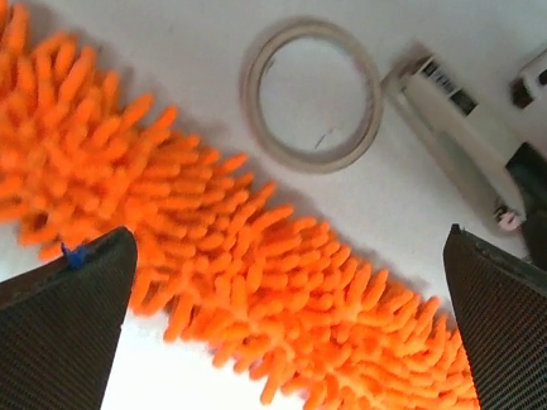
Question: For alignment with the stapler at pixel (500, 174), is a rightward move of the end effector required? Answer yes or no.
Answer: yes

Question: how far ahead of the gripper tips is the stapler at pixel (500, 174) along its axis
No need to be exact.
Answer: 121 millimetres from the fingertips.

